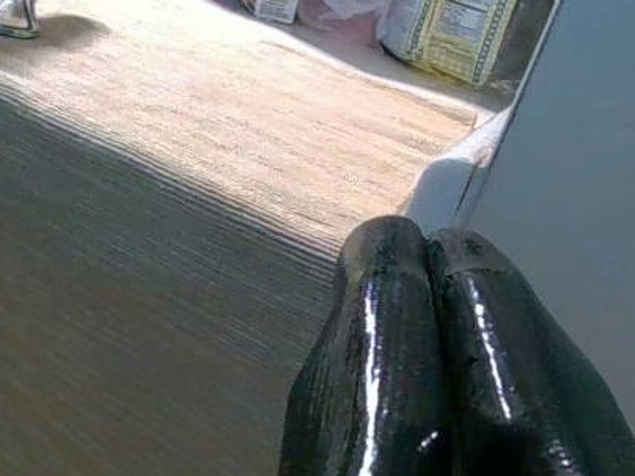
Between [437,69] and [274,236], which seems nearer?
[274,236]

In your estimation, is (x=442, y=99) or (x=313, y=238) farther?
(x=442, y=99)

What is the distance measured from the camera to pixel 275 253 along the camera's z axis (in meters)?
0.16

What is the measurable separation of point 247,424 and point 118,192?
0.07m

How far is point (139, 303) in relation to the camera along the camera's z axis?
18.8 centimetres

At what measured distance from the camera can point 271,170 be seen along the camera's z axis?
192mm

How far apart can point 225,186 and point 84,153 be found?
42mm

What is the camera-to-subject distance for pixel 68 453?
22.4 centimetres

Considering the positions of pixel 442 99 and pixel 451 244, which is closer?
pixel 451 244

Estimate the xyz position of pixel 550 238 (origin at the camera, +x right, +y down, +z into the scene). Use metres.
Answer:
(0.050, 0.000, 0.132)

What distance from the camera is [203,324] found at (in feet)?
0.59

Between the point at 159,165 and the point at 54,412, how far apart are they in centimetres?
9.9

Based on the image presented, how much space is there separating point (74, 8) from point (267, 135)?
0.14 meters

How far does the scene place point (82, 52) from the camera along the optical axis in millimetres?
244

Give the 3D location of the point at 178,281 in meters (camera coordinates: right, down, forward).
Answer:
(-0.038, 0.012, 0.179)

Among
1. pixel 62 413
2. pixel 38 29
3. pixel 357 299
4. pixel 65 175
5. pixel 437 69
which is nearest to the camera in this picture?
pixel 357 299

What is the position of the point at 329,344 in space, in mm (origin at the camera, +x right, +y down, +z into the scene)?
(1, 12, 70)

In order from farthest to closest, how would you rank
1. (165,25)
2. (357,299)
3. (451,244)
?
(165,25), (451,244), (357,299)

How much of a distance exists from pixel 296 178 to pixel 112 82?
7.9 cm

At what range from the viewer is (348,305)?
0.07 metres

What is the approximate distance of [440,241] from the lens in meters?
0.10

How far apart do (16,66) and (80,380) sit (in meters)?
0.10

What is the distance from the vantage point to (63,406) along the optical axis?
217mm
